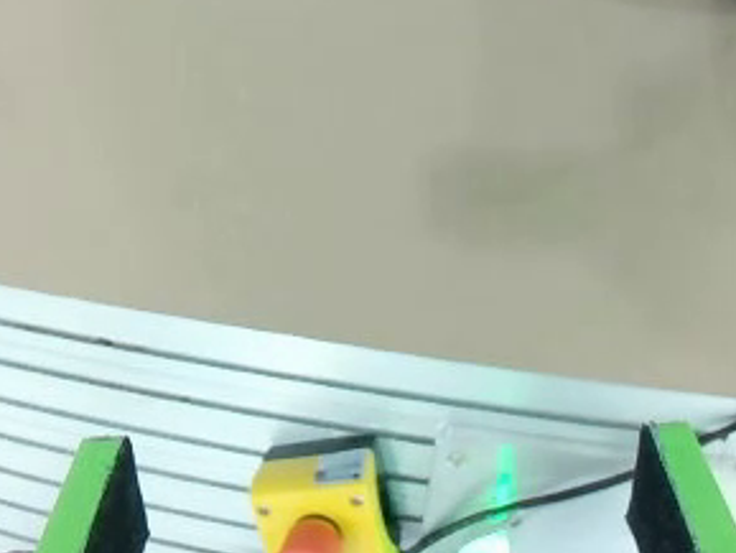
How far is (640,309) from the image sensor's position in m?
0.38

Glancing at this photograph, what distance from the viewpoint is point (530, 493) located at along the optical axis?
55.3cm

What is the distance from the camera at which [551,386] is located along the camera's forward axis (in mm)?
538

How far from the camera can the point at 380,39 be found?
0.35 meters

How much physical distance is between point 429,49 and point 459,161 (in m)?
0.05

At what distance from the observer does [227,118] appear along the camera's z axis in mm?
373

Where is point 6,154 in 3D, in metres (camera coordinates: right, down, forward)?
(-0.163, -0.053, 0.393)

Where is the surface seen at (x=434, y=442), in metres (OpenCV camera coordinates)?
(0.041, 0.103, 0.568)

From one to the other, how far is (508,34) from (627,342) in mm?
141

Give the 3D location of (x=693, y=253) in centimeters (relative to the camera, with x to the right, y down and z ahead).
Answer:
(13.5, -0.8, 36.7)

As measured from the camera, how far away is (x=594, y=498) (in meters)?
0.54

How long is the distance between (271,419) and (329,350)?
0.216 ft

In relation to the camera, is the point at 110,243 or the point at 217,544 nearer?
the point at 110,243

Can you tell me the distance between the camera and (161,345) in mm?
573

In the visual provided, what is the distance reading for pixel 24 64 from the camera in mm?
376

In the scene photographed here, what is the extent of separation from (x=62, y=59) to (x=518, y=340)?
0.23m

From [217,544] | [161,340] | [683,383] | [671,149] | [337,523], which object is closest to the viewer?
[671,149]

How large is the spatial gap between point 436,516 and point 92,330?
24.8 cm

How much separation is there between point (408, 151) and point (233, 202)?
0.256ft

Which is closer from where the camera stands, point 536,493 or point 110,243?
point 110,243

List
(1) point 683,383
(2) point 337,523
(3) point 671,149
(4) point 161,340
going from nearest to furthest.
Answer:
1. (3) point 671,149
2. (1) point 683,383
3. (2) point 337,523
4. (4) point 161,340

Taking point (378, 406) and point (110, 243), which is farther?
point (378, 406)

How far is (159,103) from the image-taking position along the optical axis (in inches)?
14.75
